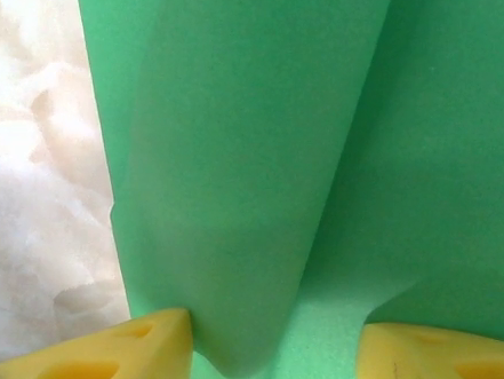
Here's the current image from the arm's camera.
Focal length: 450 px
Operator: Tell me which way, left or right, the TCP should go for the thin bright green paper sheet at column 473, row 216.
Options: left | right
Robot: right
